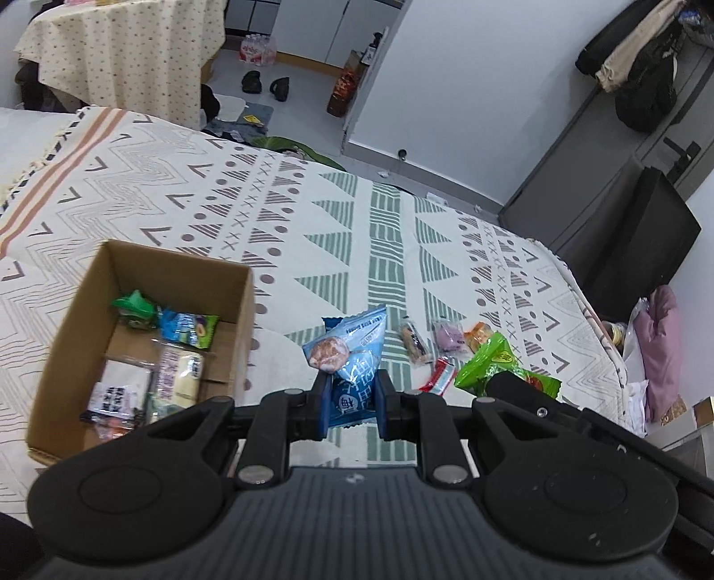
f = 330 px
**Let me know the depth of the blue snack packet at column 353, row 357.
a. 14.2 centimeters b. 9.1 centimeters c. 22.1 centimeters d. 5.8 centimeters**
a

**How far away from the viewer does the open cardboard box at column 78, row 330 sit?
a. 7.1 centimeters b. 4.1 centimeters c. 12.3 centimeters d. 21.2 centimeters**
d

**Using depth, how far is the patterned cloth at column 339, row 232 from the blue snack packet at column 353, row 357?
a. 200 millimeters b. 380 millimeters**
b

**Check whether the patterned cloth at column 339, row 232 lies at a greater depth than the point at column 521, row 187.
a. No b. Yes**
a

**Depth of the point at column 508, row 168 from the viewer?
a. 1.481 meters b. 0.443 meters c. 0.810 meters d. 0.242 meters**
a

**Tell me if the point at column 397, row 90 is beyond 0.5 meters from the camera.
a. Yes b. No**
a

